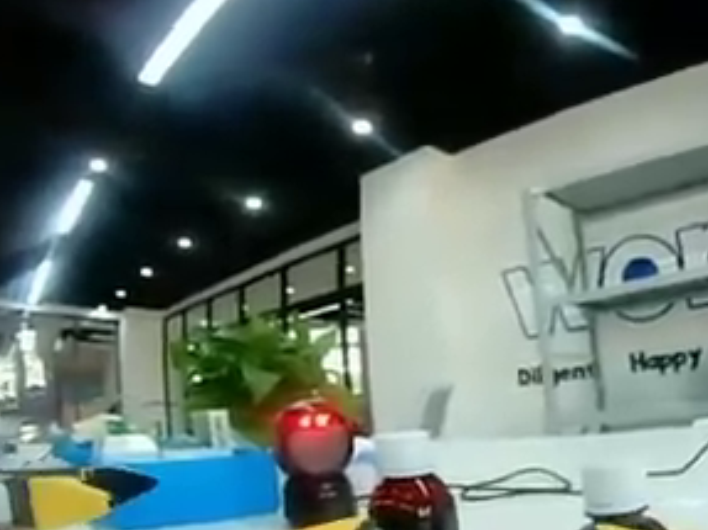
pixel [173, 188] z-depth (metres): 4.60
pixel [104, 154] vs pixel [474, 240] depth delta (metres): 0.71
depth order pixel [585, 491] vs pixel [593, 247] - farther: pixel [593, 247]
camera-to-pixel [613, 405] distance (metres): 2.40
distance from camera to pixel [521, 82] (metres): 3.18
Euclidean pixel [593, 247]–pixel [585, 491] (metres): 2.75
